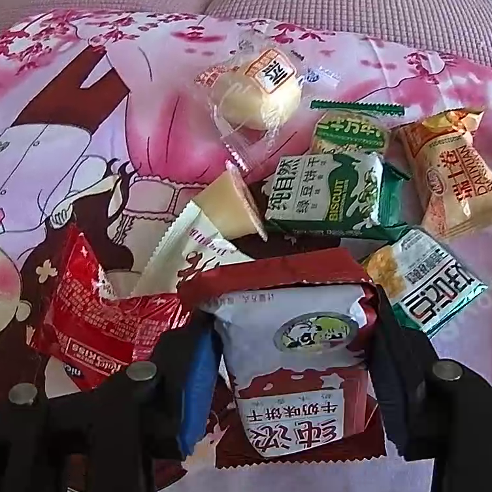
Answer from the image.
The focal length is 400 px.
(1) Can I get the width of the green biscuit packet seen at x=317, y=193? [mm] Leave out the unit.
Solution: 43
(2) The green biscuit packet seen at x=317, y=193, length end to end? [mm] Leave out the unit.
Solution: 72
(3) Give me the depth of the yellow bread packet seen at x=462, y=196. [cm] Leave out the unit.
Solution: 20.9
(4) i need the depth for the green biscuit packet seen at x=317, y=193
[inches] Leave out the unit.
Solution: 8.1
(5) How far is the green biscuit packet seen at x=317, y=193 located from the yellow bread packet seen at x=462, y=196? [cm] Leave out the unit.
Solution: 8.2
